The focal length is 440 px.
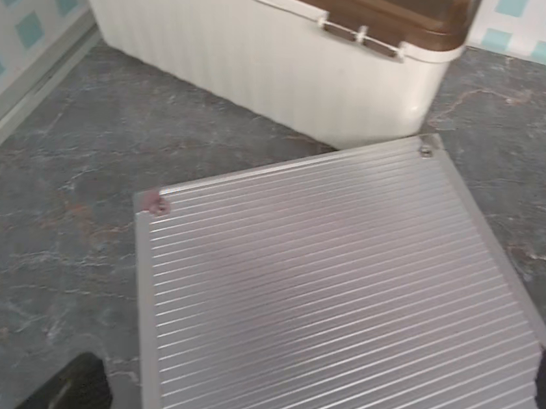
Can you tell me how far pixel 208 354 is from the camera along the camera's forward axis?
0.23 m

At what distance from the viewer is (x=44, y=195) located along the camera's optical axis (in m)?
0.34

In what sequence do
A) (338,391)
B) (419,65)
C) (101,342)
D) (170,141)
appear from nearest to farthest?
(338,391)
(419,65)
(101,342)
(170,141)

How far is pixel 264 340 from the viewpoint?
0.753 ft

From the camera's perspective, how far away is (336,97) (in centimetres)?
30.8

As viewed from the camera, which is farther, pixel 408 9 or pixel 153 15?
pixel 153 15

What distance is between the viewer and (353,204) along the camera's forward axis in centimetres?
27.0

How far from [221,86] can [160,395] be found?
9.12 inches

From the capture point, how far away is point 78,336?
29.5cm

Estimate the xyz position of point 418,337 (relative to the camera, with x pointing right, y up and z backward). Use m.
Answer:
(0.076, -0.063, -0.230)

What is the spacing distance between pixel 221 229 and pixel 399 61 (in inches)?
5.64

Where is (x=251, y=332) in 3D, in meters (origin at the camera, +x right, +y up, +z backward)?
(-0.009, -0.058, -0.231)

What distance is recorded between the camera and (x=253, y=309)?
0.24 m

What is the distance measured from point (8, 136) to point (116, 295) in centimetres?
16.6

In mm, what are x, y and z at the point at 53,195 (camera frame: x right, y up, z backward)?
(-160, 10, -345)

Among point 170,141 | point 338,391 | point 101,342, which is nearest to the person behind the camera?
point 338,391

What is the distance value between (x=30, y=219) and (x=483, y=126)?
15.02 inches

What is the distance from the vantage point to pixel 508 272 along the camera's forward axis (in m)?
0.25

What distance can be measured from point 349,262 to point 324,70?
0.13 metres

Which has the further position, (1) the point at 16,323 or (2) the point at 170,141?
(2) the point at 170,141

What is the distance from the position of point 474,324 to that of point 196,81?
28.1cm

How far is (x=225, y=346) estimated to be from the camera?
228 millimetres

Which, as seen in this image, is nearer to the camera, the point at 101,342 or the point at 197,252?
the point at 197,252
